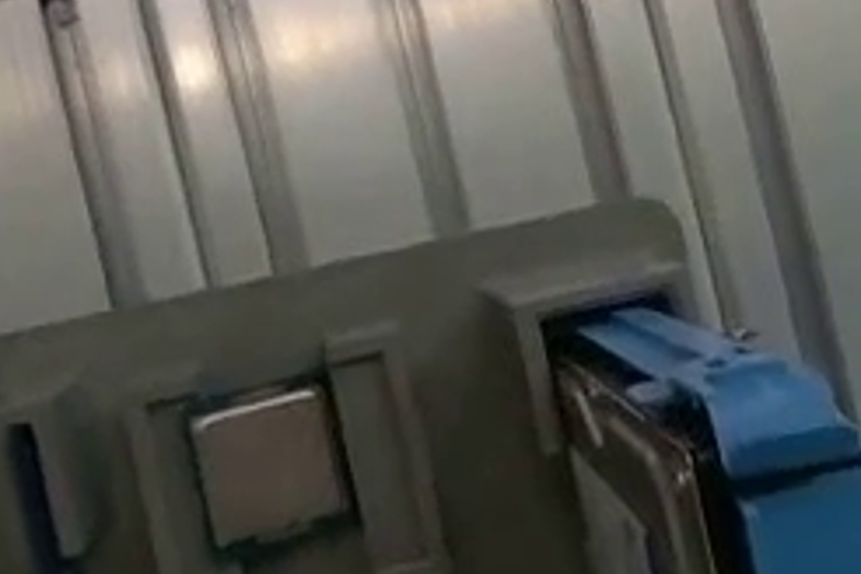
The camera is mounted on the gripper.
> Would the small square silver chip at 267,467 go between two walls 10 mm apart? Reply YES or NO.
NO
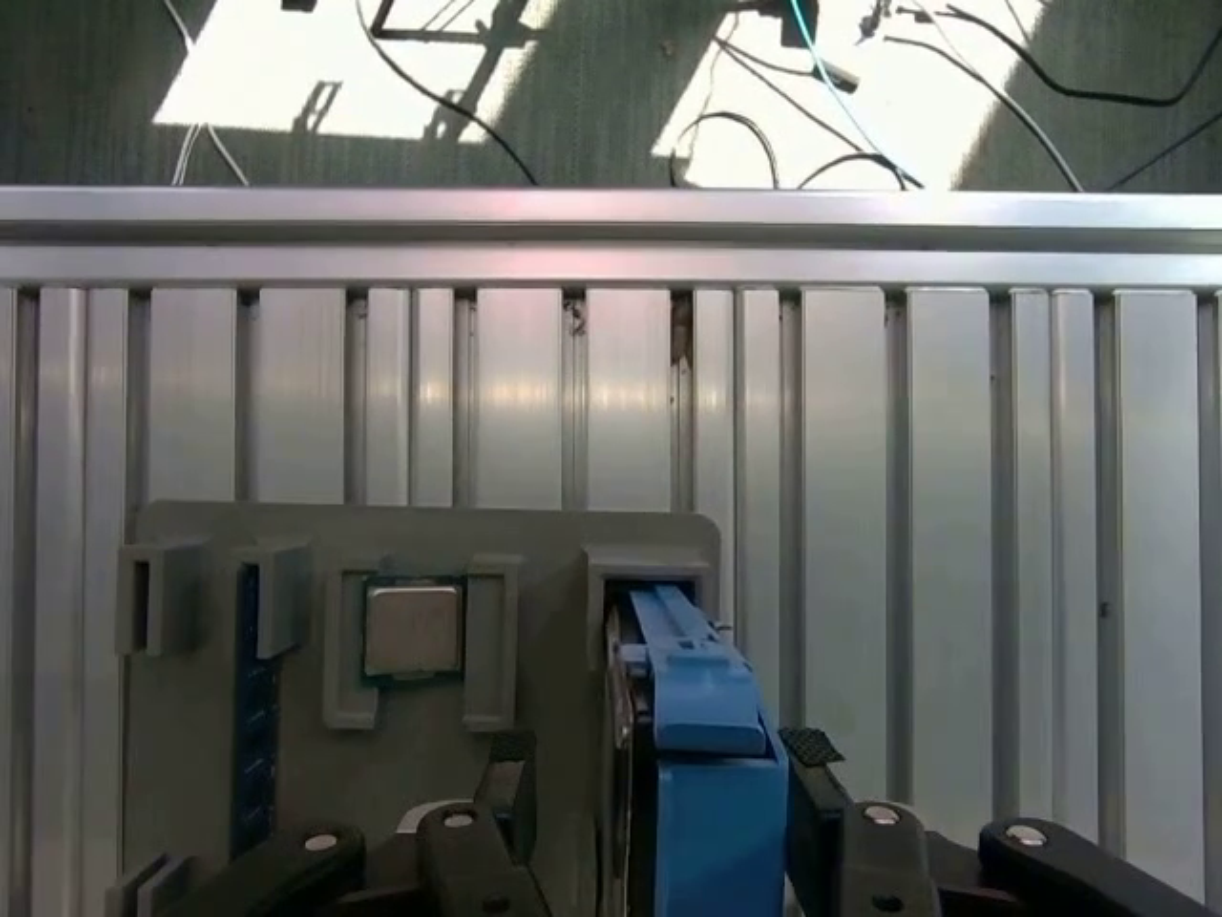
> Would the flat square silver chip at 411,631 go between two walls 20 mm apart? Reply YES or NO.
NO
